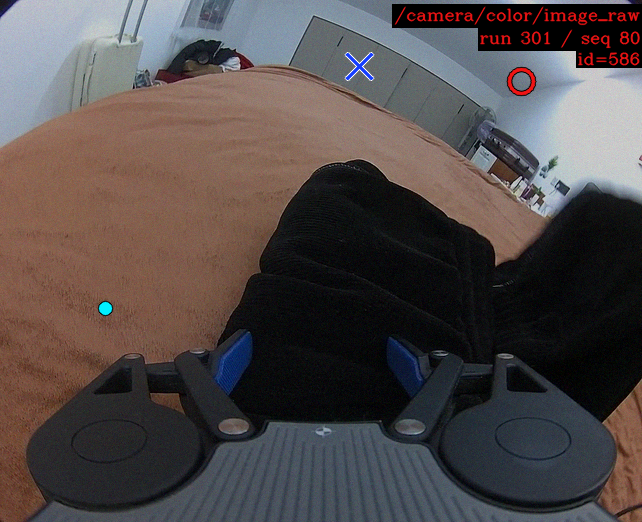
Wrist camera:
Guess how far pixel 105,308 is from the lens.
Roughly 0.14 metres.
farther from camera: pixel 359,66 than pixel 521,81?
Yes.
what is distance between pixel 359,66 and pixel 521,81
Roughly 1.85 metres.
